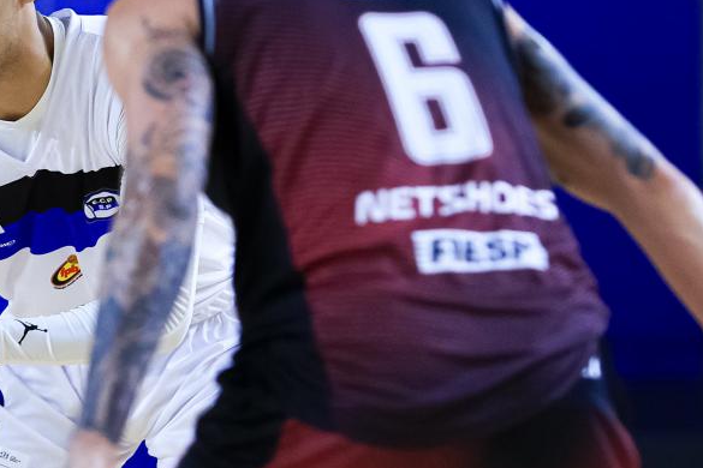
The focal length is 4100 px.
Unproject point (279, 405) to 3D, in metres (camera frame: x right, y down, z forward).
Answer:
(-0.10, 0.24, 5.76)

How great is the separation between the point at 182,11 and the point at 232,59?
100 mm

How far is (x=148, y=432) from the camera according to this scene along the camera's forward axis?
9316 mm

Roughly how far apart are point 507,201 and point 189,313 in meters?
2.92

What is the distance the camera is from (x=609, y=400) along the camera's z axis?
610cm

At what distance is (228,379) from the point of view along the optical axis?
595cm

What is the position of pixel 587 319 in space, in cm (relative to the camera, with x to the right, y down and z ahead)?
(34, 12, 596)

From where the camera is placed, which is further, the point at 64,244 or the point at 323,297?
the point at 64,244

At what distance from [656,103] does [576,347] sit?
65.8ft

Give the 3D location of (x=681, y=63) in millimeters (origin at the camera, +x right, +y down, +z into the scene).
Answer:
(2081, -1079, 25935)

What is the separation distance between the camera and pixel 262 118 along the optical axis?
5836mm

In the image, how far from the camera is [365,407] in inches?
223

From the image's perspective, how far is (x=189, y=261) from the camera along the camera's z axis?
5699 millimetres

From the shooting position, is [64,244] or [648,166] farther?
[64,244]

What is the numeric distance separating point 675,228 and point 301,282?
0.66 metres

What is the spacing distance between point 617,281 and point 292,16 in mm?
19675

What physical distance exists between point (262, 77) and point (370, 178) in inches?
9.0

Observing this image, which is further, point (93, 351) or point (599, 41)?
point (599, 41)

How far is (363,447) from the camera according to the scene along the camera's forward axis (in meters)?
5.67

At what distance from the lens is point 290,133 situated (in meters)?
5.80

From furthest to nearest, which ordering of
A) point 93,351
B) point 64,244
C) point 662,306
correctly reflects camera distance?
point 662,306 > point 64,244 > point 93,351

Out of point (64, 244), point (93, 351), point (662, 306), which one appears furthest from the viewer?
point (662, 306)

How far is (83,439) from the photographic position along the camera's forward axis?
549 centimetres
